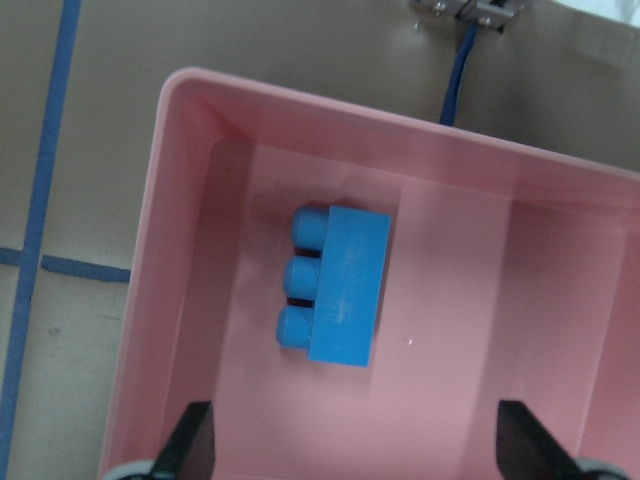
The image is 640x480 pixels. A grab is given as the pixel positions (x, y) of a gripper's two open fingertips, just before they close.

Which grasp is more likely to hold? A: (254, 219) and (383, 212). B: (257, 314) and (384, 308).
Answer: B

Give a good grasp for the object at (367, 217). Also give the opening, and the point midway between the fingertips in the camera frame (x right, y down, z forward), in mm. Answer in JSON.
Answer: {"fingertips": [[266, 271], [386, 287]], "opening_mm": 80, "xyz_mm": [3, 25, 305]}

